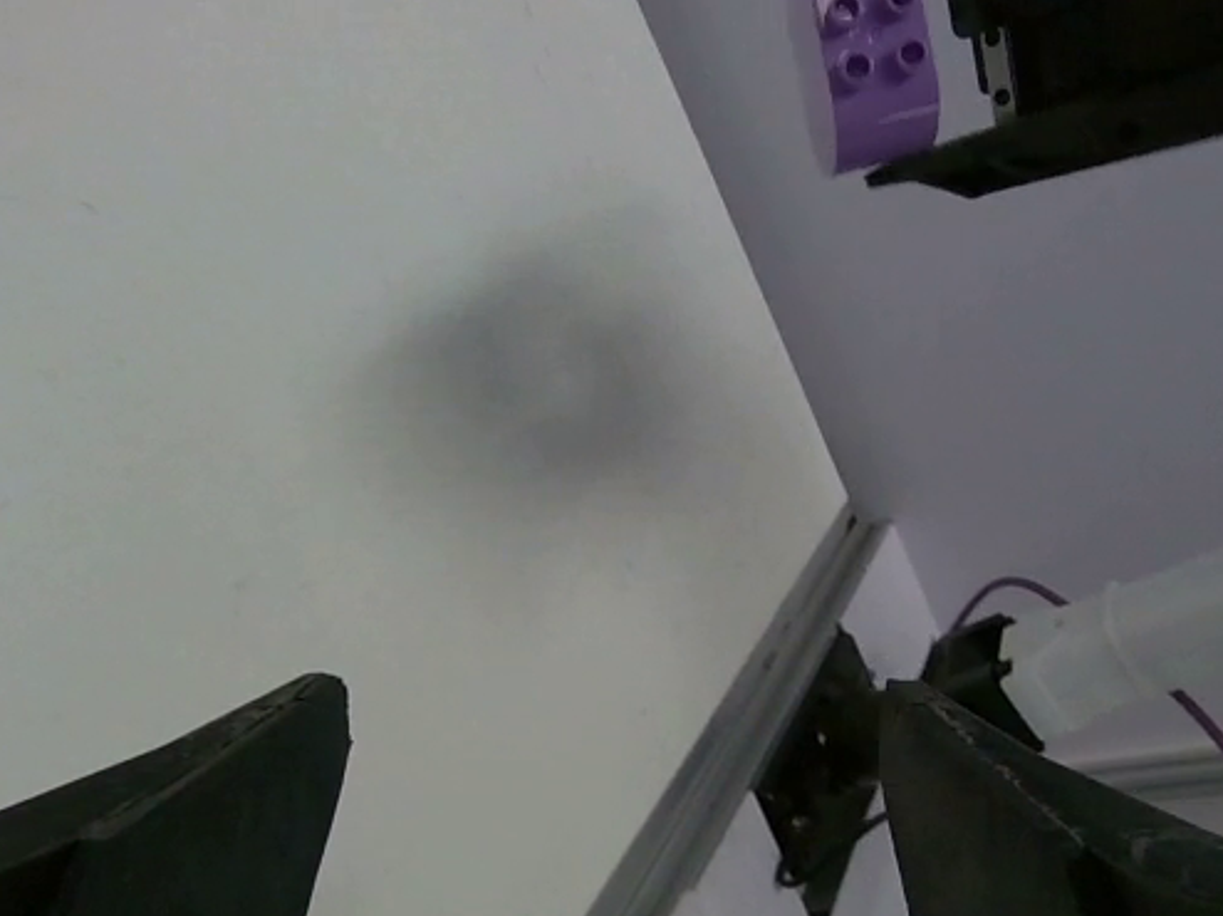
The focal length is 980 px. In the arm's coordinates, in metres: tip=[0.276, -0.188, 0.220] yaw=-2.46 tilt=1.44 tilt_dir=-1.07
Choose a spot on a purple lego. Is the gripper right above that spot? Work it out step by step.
Purple lego: pixel (862, 38)
Where the gripper would land: (5, 849)
Offset right in the picture ≈ 0.073 m
Offset up in the picture ≈ 0.220 m
Picture right, in the arm's axes = (cos(yaw), sin(yaw)) = (cos(-2.46), sin(-2.46)) = (-0.777, -0.630)
Picture up, in the arm's axes = (-sin(yaw), cos(yaw)) = (0.630, -0.777)
Move = offset right * picture right + offset up * picture up = 0.073 * (-0.777, -0.630) + 0.220 * (0.630, -0.777) = (0.082, -0.217) m
New position = tip + move = (0.276, -0.188) + (0.082, -0.217) = (0.358, -0.405) m
Distance to move = sqrt(0.082^2 + (-0.217)^2) = 0.232 m
Lined up (within 0.02 m)? 0.232 >= 0.02, so no
